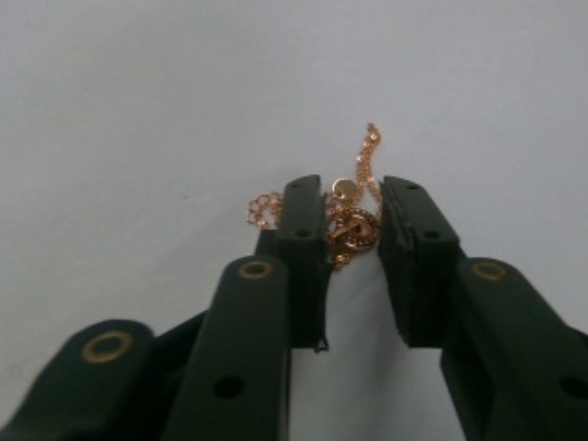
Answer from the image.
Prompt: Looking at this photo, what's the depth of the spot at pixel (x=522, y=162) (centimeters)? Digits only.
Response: 12.0

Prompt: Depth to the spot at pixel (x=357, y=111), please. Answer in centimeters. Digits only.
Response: 12.3

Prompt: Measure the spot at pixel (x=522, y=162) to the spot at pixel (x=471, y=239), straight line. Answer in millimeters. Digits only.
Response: 32

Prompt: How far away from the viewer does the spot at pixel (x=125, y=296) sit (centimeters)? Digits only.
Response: 10.9

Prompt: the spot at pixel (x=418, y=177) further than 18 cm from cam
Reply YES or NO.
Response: NO

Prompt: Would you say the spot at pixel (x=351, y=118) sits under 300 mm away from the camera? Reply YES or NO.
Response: YES

